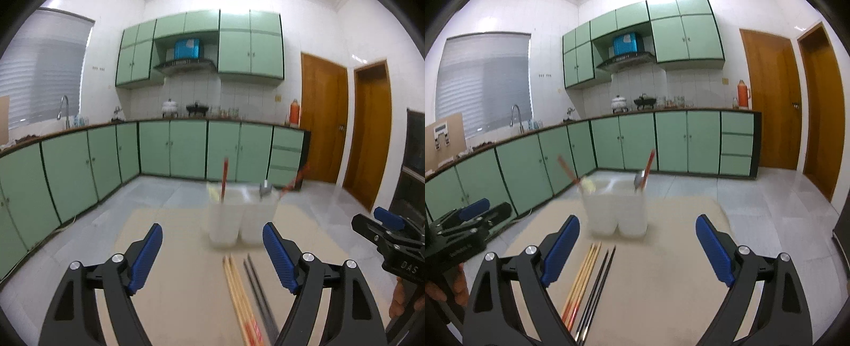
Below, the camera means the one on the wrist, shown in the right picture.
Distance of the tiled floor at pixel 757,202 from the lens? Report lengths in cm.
It's 116.0 cm away.
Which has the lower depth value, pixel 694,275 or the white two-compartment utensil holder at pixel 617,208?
That would be pixel 694,275.
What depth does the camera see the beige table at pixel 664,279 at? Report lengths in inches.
I'd say 9.5 in.
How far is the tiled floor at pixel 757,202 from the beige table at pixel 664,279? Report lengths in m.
I get 1.375 m.
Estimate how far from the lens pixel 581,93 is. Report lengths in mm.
It's 2517 mm away.
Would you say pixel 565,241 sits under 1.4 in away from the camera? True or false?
False.
